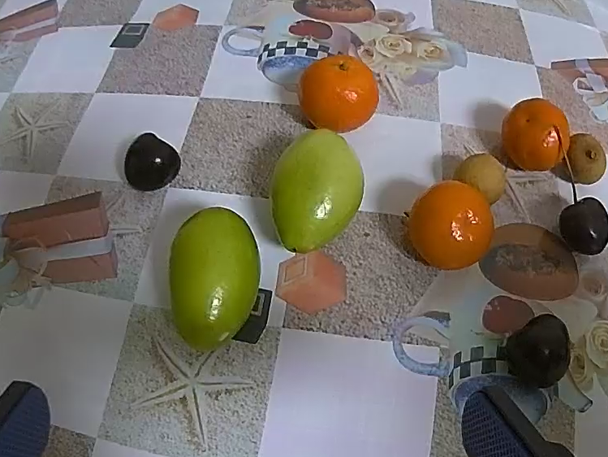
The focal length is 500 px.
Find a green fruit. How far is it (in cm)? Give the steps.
Position in the image: (213, 248)
Endpoints: (214, 207), (214, 348)
Span in the image = 348 - 207 = 141 px
Real span ≈ 5.5 cm
Distance from the camera = focal length * real span / span in the image = 500 * 5.5 / 141 = 19.5 cm
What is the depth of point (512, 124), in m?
0.22
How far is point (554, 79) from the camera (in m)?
0.26
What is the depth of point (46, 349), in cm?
20.9
